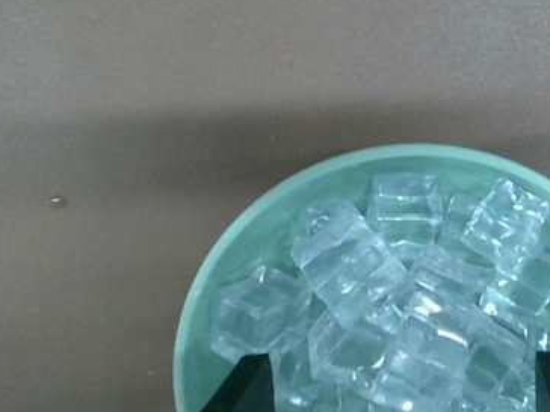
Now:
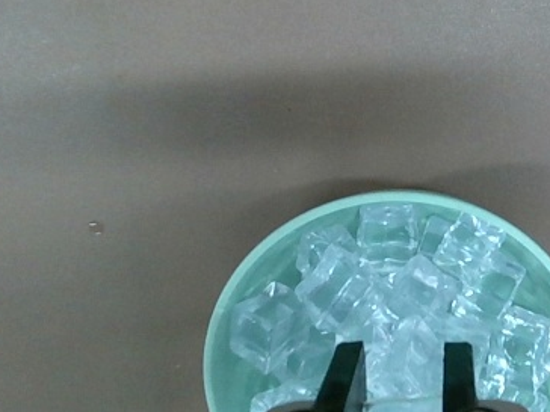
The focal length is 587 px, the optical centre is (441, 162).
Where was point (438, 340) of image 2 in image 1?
[465, 339]
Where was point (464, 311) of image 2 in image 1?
[494, 307]
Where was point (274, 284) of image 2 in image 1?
[264, 268]
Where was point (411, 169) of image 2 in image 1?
[432, 140]
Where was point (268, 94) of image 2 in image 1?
[265, 47]
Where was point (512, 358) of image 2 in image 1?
out of view
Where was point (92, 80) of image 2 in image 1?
[61, 28]
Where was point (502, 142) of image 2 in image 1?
[539, 109]
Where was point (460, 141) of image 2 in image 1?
[489, 106]
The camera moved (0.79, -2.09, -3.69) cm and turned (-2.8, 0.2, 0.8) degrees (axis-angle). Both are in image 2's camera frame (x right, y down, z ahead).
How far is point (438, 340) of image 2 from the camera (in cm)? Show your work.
In image 1: (465, 339)
Lens distortion: small
Corrected for the turn = (465, 339) rotated by (2.8, -0.2, -0.8) degrees = (465, 308)
Disparity in y = 308 - 340 = -32 px
Pixels from centre = 308 - 162 = 146 px
Depth = (focal length · move down - pixels from centre · move ahead) / disparity = (587 · (-2.09) - 146 · (-3.69)) / (-32) = (-1226.83 - (-538.74)) / (-32) = -688.09 / (-32) = 21.5 cm
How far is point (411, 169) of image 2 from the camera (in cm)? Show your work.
In image 1: (432, 140)
Lens distortion: small
Corrected for the turn = (432, 140) rotated by (2.8, -0.2, -0.8) degrees = (429, 111)
Disparity in y = 111 - 169 = -58 px
Pixels from centre = 111 - 162 = -51 px
Depth = (focal length · move down - pixels from centre · move ahead) / disparity = (587 · (-2.09) - (-51) · (-3.69)) / (-58) = (-1226.83 - 188.19) / (-58) = -1415.02 / (-58) = 24.4 cm
